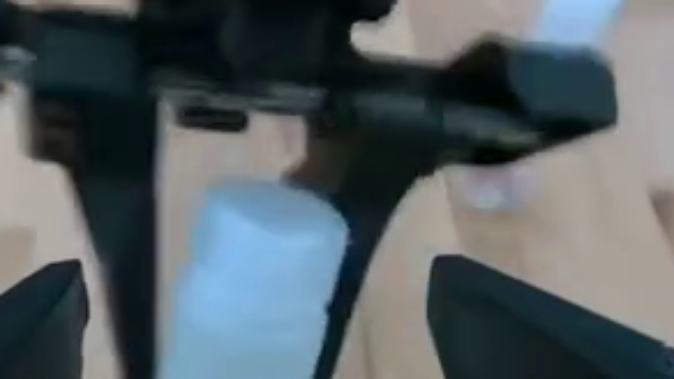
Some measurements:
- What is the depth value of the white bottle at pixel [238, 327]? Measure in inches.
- About 5.7 inches
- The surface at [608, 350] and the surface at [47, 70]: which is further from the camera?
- The surface at [47, 70]
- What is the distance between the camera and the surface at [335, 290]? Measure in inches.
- About 6.9 inches
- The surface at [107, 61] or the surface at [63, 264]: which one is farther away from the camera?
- The surface at [107, 61]
